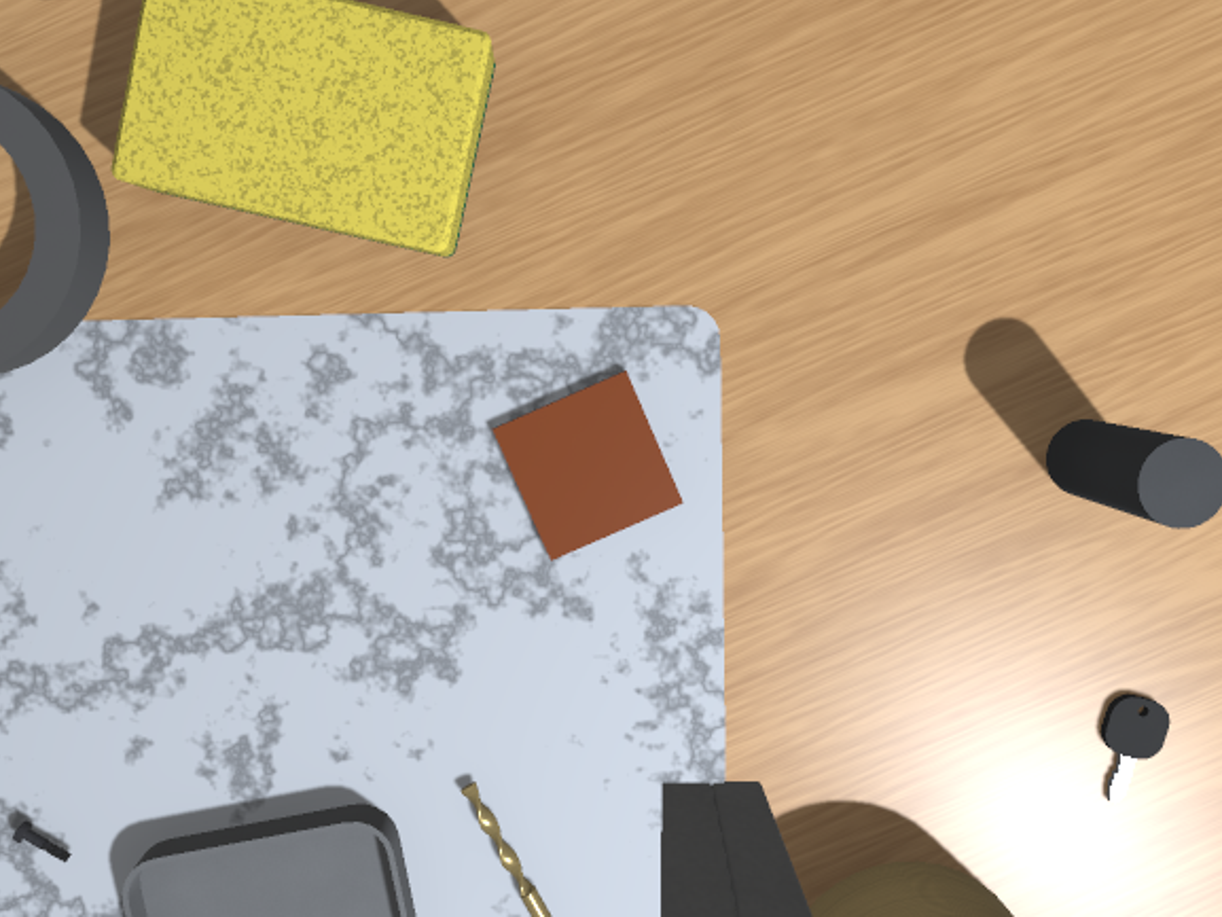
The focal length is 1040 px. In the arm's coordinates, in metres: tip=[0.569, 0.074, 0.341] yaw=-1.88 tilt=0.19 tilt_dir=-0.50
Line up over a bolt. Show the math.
Bolt: at (39, 841)
Where the gripper would land: (596, 486)
Error right in the picture ≈ -0.209 m
Error up in the picture ≈ -0.129 m
Picture right, in the arm's axes = (cos(yaw), sin(yaw)) = (cos(-1.88), sin(-1.88)) = (-0.304, -0.953)
Picture up, in the arm's axes = (-sin(yaw), cos(yaw)) = (0.953, -0.304)
Move = error right × picture right + error up × picture up = -0.209 × (-0.304, -0.953) + (-0.129) × (0.953, -0.304) = (-0.059, 0.238) m
Target = tip + move = (0.569, 0.074) + (-0.059, 0.238) = (0.510, 0.312) m
Length of the move = √((-0.059)² + 0.238²) = 0.245 m
Lined up before moving (within 0.02 m)? 0.245 ≥ 0.02, so no
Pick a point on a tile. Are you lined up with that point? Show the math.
Tile: at (587, 464)
Where the gripper would land: (596, 486)
Error right in the picture ≈ -0.003 m
Error up in the picture ≈ 0.009 m
Picture right, in the arm's axes = (cos(yaw), sin(yaw)) = (cos(-1.88), sin(-1.88)) = (-0.304, -0.953)
Picture up, in the arm's axes = (-sin(yaw), cos(yaw)) = (0.953, -0.304)
Move = error right × picture right + error up × picture up = -0.003 × (-0.304, -0.953) + 0.009 × (0.953, -0.304) = (0.009, 0.000) m
Target = tip + move = (0.569, 0.074) + (0.009, 0.000) = (0.578, 0.074) m
Length of the move = √(0.009² + 0.000²) = 0.009 m
Lined up (within 0.02 m)? 0.009 < 0.02, so yes
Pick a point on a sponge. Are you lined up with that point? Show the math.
Sponge: at (303, 106)
Where the gripper would land: (596, 486)
Error right in the picture ≈ -0.094 m
Error up in the picture ≈ 0.131 m
Picture right, in the arm's axes = (cos(yaw), sin(yaw)) = (cos(-1.88), sin(-1.88)) = (-0.304, -0.953)
Picture up, in the arm's axes = (-sin(yaw), cos(yaw)) = (0.953, -0.304)
Move = error right × picture right + error up × picture up = -0.094 × (-0.304, -0.953) + 0.131 × (0.953, -0.304) = (0.153, 0.050) m
Target = tip + move = (0.569, 0.074) + (0.153, 0.050) = (0.722, 0.124) m
Length of the move = √(0.153² + 0.050²) = 0.161 m
Lined up (within 0.02 m)? 0.161 ≥ 0.02, so no
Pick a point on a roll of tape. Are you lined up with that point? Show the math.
Roll of tape: at (58, 214)
Where the gripper would land: (596, 486)
Error right in the picture ≈ -0.180 m
Error up in the picture ≈ 0.099 m
Picture right, in the arm's axes = (cos(yaw), sin(yaw)) = (cos(-1.88), sin(-1.88)) = (-0.304, -0.953)
Picture up, in the arm's axes = (-sin(yaw), cos(yaw)) = (0.953, -0.304)
Move = error right × picture right + error up × picture up = -0.180 × (-0.304, -0.953) + 0.099 × (0.953, -0.304) = (0.149, 0.141) m
Target = tip + move = (0.569, 0.074) + (0.149, 0.141) = (0.718, 0.215) m
Length of the move = √(0.149² + 0.141²) = 0.205 m
Lined up (within 0.02 m)? 0.205 ≥ 0.02, so no
